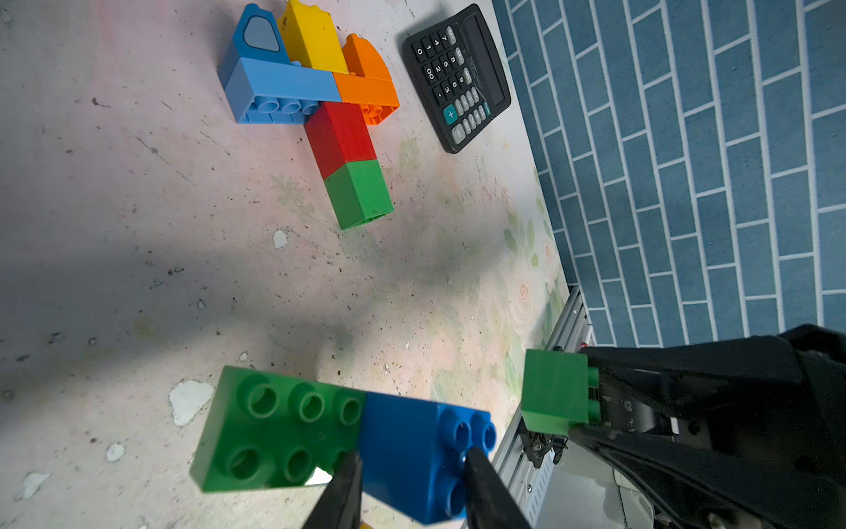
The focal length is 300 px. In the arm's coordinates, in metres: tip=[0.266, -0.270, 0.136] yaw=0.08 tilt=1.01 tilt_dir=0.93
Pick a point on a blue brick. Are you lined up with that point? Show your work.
Blue brick: at (418, 483)
Spot straight below the gripper: (413, 451)
Offset right in the picture: about -0.003 m
Offset up in the picture: about -0.007 m
Picture right, in the arm's axes = (cos(yaw), sin(yaw)) = (cos(0.08), sin(0.08)) = (0.997, 0.080)
Picture up, in the arm's axes = (-sin(yaw), cos(yaw)) = (-0.080, 0.997)
Move = offset right * picture right + offset up * picture up = -0.003 * (0.997, 0.080) + (-0.007) * (-0.080, 0.997) = (-0.002, -0.007) m
Goal = tip + move = (0.266, -0.270) + (-0.002, -0.007) = (0.264, -0.277) m
Length of the move = sqrt((-0.002)^2 + (-0.007)^2) = 0.007 m
Lined up (within 0.02 m)? 0.007 < 0.02, so yes
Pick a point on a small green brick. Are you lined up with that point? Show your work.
Small green brick: at (283, 425)
Spot straight below the gripper: (413, 451)
Offset right in the picture: about -0.031 m
Offset up in the picture: about 0.009 m
Picture right, in the arm's axes = (cos(yaw), sin(yaw)) = (cos(0.08), sin(0.08)) = (0.997, 0.080)
Picture up, in the arm's axes = (-sin(yaw), cos(yaw)) = (-0.080, 0.997)
Move = offset right * picture right + offset up * picture up = -0.031 * (0.997, 0.080) + 0.009 * (-0.080, 0.997) = (-0.032, 0.006) m
Goal = tip + move = (0.266, -0.270) + (-0.032, 0.006) = (0.234, -0.264) m
Length of the move = sqrt((-0.032)^2 + 0.006^2) = 0.033 m
Lined up (within 0.02 m)? 0.033 >= 0.02, so no
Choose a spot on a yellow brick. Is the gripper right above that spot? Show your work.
Yellow brick: at (306, 28)
Spot straight below the gripper: (413, 451)
Offset right in the picture: about -0.010 m
Offset up in the picture: about 0.224 m
Picture right, in the arm's axes = (cos(yaw), sin(yaw)) = (cos(0.08), sin(0.08)) = (0.997, 0.080)
Picture up, in the arm's axes = (-sin(yaw), cos(yaw)) = (-0.080, 0.997)
Move = offset right * picture right + offset up * picture up = -0.010 * (0.997, 0.080) + 0.224 * (-0.080, 0.997) = (-0.028, 0.223) m
Goal = tip + move = (0.266, -0.270) + (-0.028, 0.223) = (0.238, -0.047) m
Length of the move = sqrt((-0.028)^2 + 0.223^2) = 0.225 m
Lined up (within 0.02 m)? 0.225 >= 0.02, so no
